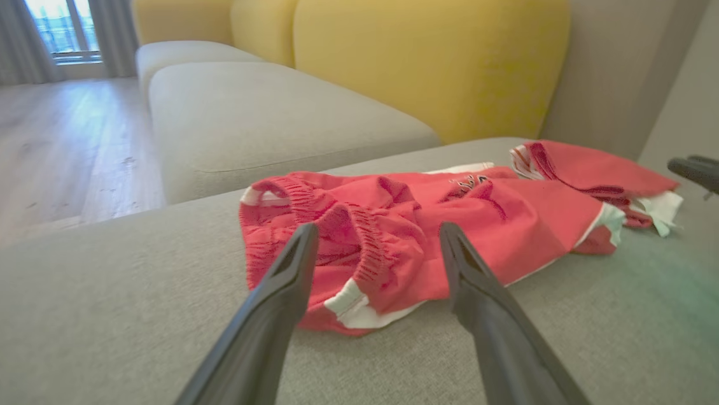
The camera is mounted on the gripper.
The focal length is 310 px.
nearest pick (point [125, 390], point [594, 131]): point [125, 390]
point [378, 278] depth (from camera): 6.8 in
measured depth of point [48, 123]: 66.1 in
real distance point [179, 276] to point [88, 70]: 139.2 in
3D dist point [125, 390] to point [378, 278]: 5.4 in
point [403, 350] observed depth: 6.9 in
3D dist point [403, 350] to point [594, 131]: 33.4 in
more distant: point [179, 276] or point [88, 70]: point [88, 70]
